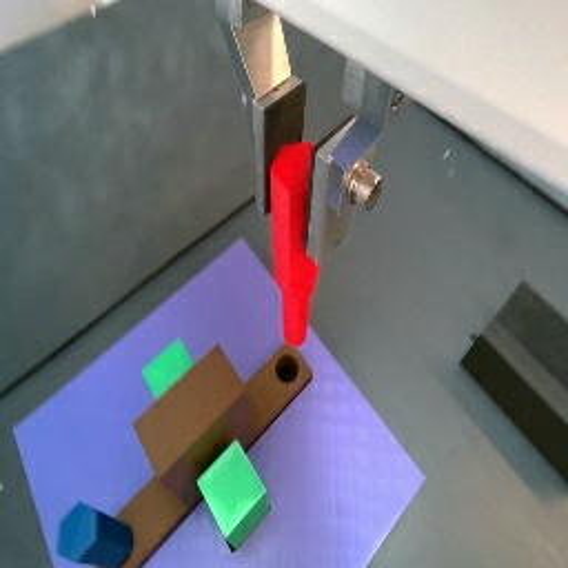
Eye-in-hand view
what is distance between the point at column 183, row 338 and the point at column 413, row 444
Give it in centimeters. A rough figure will do. Write numbers in words.
twenty-two centimetres
How far does the camera sit from the point at column 183, row 338? Give it in centimeters. A rough figure will do. Write numbers in words.
thirty-one centimetres
Say the depth of the point at column 289, row 167. Give it in centimeters. A rough figure will do. Write numbers in words.
thirteen centimetres
How far apart, point to point, are the point at column 282, row 427 and the point at column 289, row 167? Give it in centimeters. A rough figure will do. Write numbers in words.
eighteen centimetres
